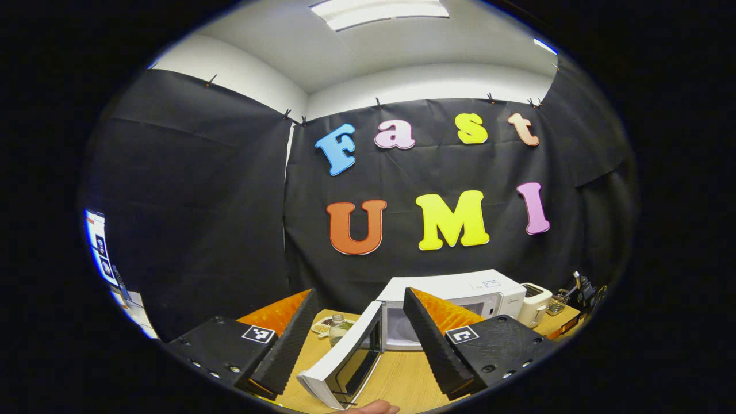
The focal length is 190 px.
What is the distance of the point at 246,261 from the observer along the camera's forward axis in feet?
2.236

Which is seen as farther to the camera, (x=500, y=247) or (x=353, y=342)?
(x=500, y=247)

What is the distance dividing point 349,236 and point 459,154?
2.385ft

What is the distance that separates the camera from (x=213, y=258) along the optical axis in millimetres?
555

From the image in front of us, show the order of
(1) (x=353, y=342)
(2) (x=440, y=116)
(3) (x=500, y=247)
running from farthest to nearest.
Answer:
(2) (x=440, y=116) > (3) (x=500, y=247) > (1) (x=353, y=342)

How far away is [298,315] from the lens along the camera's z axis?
0.294 ft

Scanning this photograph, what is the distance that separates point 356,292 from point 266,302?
1.492 feet

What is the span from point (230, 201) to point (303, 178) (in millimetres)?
423

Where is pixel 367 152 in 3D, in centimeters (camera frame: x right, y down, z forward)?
(0.6, -35.1, 95.5)

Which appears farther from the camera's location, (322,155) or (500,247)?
(322,155)

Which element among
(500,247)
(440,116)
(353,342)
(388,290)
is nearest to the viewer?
(353,342)

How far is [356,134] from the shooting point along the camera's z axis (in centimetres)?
99.9

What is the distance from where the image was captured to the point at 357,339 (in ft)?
0.756

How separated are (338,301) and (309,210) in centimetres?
53.8

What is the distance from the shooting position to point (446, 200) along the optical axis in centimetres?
80.4

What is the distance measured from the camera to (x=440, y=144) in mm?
864

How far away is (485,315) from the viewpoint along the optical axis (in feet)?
0.990

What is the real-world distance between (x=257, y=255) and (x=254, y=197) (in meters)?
0.316

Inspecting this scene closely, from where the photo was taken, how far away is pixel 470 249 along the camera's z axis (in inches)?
28.16

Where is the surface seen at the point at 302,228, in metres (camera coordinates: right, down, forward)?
(-0.320, 0.109, 0.887)

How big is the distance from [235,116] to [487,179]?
139.2 cm

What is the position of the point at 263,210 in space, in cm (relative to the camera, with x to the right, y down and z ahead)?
(-50.9, 0.4, 81.4)

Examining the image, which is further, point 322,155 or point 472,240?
point 322,155
